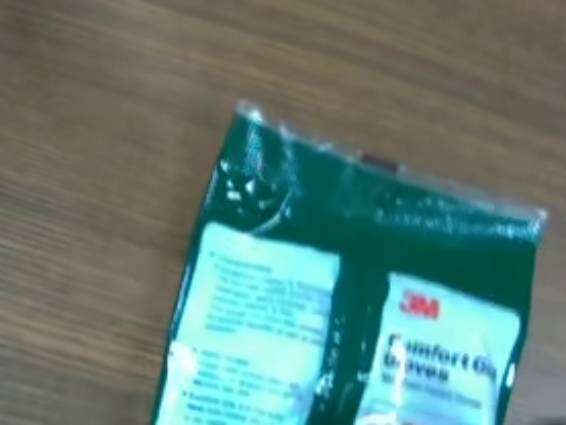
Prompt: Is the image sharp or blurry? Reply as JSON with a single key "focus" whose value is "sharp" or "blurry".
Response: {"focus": "blurry"}

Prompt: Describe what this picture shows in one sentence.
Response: A green 3M Comfort Grip Gloves packet with pale printed panels lies at an angle on a brown wood-grain surface.

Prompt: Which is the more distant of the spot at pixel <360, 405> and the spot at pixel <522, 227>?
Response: spot at pixel <522, 227>

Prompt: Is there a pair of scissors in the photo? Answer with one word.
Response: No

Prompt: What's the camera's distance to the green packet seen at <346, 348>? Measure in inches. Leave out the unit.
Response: 9.5

